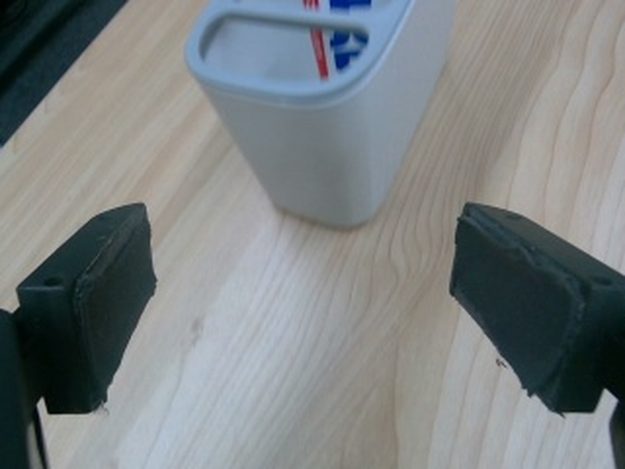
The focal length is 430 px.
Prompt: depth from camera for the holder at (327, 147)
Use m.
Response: 0.171

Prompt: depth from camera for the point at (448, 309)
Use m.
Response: 0.213

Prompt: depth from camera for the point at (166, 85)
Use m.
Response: 0.317

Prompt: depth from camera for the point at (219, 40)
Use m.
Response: 0.167

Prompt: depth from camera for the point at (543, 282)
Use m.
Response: 0.078

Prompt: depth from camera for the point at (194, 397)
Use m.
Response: 0.217

